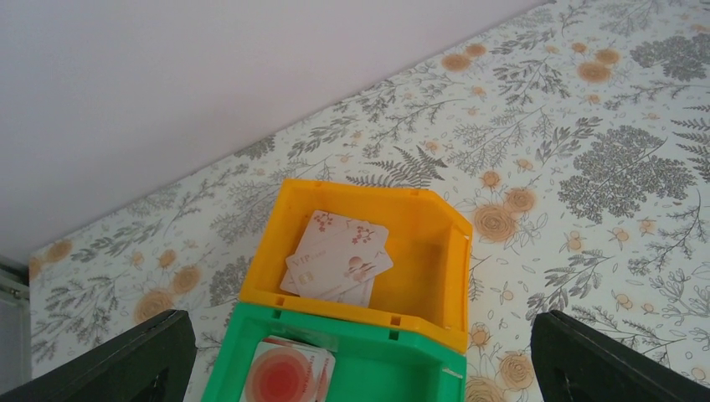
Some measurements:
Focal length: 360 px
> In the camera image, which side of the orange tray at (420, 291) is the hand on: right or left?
Left.
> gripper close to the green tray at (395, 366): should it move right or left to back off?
Left.
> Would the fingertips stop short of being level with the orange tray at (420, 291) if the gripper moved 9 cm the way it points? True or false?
True.
